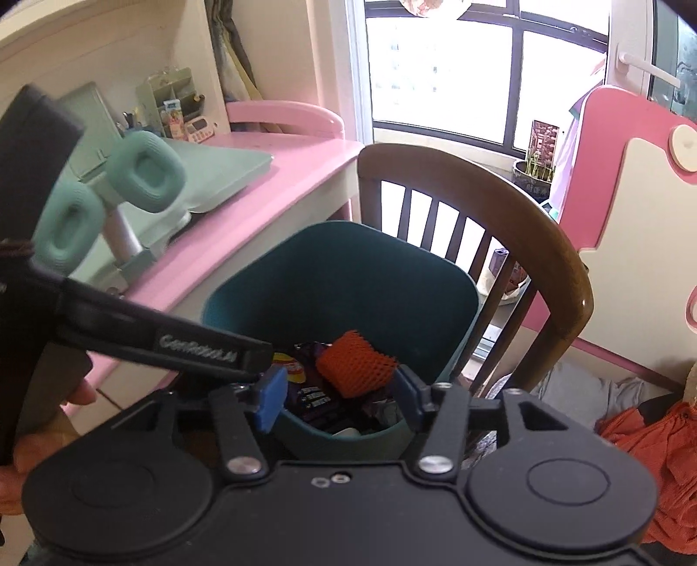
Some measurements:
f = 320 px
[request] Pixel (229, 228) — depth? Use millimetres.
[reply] 384mm
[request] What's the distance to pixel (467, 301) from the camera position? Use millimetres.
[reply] 309mm
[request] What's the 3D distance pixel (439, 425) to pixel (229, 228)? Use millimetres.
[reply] 373mm
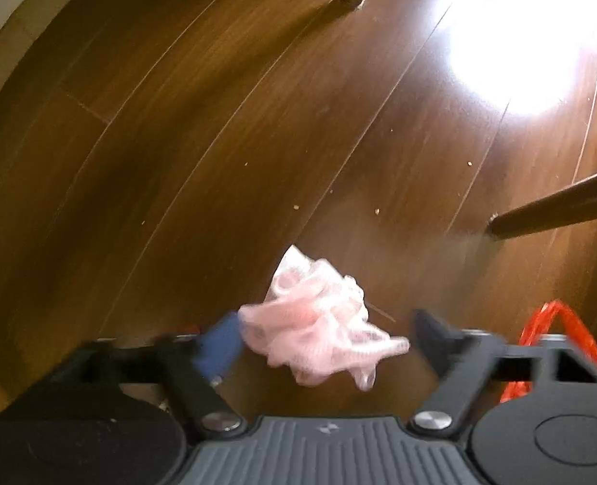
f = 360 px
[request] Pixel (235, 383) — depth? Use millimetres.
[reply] 393mm
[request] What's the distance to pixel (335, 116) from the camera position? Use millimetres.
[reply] 412mm
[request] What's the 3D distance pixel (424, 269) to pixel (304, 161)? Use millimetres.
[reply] 187mm
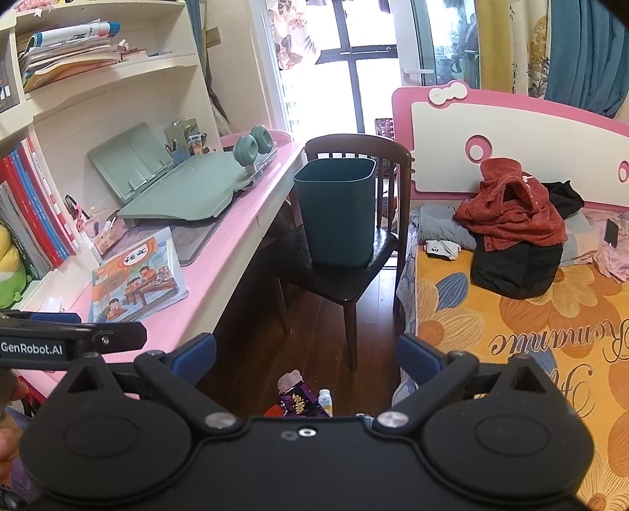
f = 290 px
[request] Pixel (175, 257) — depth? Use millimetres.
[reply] 561mm
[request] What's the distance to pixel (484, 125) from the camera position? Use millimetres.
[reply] 868mm
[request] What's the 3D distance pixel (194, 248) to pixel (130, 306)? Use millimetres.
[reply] 195mm
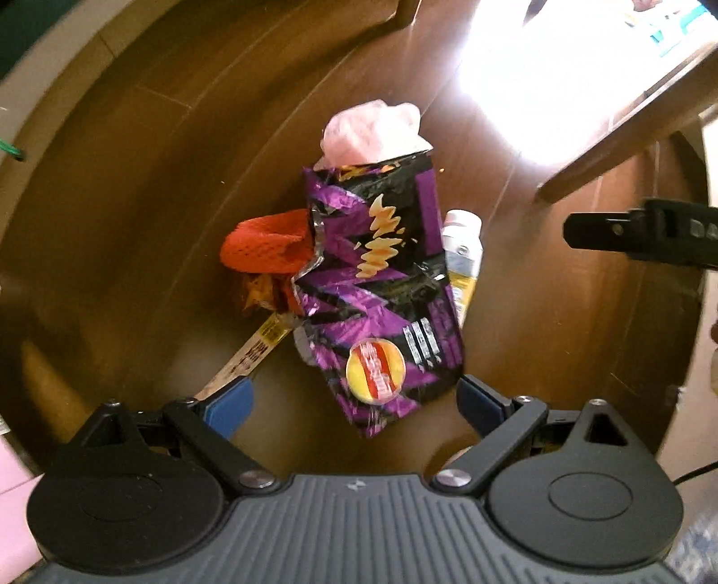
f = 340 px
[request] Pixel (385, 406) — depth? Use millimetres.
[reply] 298mm
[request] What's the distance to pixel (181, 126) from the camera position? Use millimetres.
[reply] 384mm
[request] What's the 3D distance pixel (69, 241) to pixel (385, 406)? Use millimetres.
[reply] 502mm
